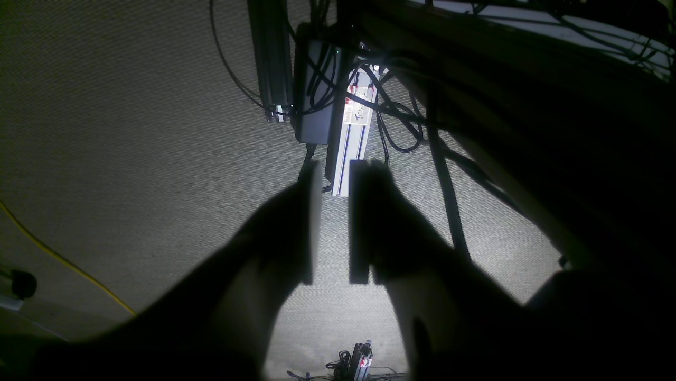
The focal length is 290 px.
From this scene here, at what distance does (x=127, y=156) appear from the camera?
25.87 inches

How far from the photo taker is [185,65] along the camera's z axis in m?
0.56

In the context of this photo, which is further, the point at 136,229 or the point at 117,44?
the point at 136,229

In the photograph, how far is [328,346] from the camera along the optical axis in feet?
4.01

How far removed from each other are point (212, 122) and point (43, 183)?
17.85 inches

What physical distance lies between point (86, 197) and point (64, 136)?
166mm

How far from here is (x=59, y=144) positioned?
625mm

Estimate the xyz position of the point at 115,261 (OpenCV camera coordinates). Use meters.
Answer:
(-0.676, 0.200, 0.844)

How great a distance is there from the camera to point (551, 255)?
99.7 cm

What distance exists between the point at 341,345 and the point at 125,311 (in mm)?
823

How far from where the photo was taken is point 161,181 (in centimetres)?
70.3

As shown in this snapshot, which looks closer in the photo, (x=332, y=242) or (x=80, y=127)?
(x=80, y=127)

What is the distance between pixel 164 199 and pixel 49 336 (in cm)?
87.1

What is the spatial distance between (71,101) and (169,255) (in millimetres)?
467

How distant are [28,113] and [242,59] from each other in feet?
1.52

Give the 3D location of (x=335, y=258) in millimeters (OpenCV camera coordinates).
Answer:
(-25, 201, 893)

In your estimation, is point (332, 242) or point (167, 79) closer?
point (167, 79)

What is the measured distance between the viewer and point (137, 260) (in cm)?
85.2

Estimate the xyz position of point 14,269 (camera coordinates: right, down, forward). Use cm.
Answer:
(-98.0, 22.6, 83.1)

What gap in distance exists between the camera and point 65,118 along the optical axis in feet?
1.95

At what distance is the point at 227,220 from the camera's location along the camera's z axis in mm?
795
